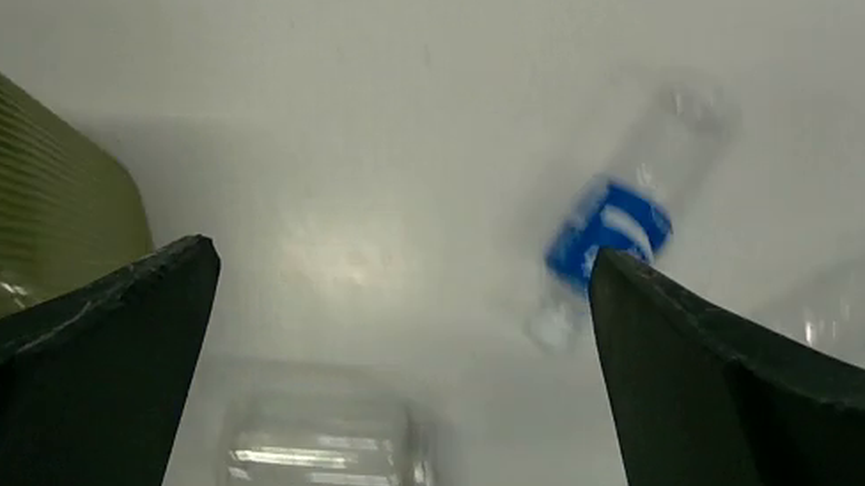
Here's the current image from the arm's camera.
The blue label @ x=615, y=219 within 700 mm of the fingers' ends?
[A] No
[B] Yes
B
